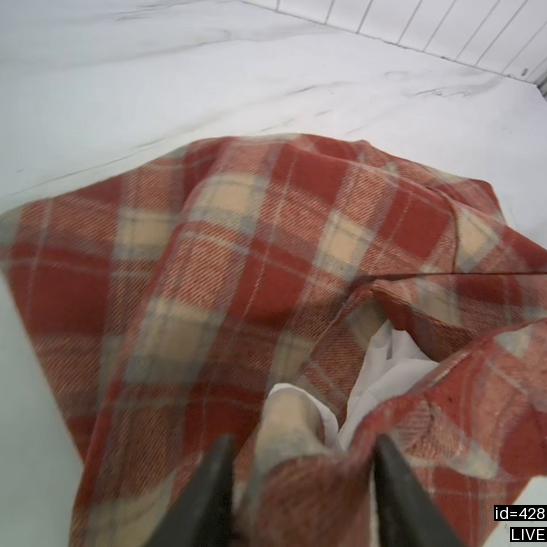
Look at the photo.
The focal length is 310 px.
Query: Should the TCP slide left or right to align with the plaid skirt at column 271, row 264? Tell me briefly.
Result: Easy: left.
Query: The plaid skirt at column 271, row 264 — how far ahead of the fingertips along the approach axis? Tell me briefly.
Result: 12.5 centimetres or so.
